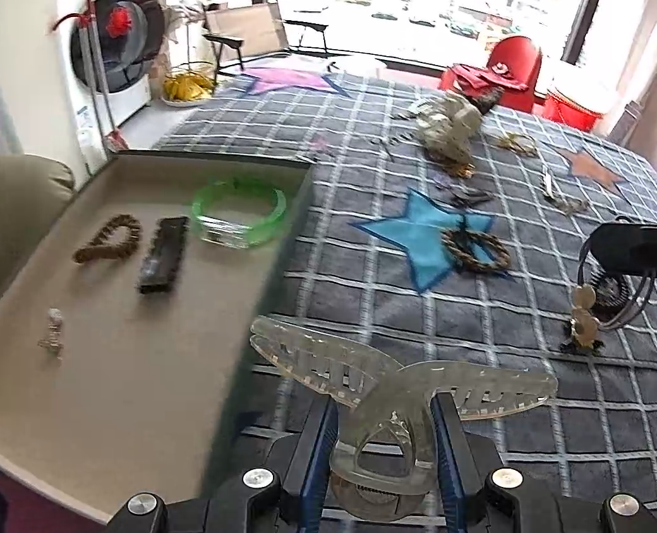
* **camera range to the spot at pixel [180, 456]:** 183 mm
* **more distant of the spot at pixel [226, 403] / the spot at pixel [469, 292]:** the spot at pixel [469, 292]
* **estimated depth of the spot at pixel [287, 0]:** 1803 mm
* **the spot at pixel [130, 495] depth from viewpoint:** 164 mm
